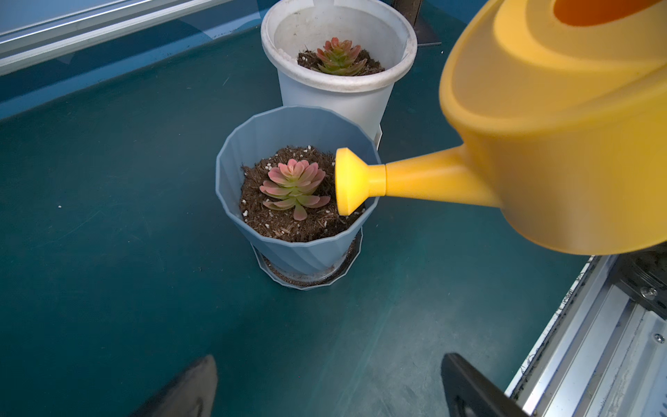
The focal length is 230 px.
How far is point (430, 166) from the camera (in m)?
0.143
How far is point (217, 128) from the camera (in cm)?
36.8
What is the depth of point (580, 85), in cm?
7.2
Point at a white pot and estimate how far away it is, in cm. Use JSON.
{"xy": [325, 101], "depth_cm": 23.1}
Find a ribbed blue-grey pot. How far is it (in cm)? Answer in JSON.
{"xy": [230, 170], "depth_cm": 20.8}
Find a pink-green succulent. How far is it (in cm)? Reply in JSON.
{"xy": [294, 186], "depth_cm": 21.1}
